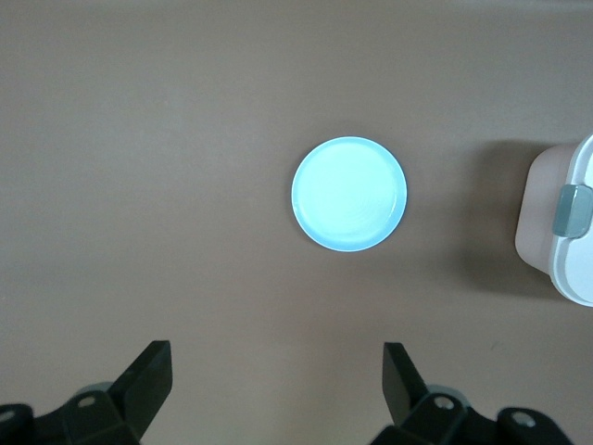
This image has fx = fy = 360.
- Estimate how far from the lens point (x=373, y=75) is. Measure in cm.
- Maybe 57.0 cm.
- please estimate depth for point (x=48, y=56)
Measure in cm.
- Looks like 58.0 cm.
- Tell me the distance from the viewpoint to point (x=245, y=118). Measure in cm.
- Around 58.6 cm.
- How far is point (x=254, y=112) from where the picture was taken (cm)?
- I'd estimate 58.4 cm.
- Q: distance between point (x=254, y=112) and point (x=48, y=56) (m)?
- Just about 0.347 m.
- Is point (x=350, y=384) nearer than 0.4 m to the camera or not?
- nope
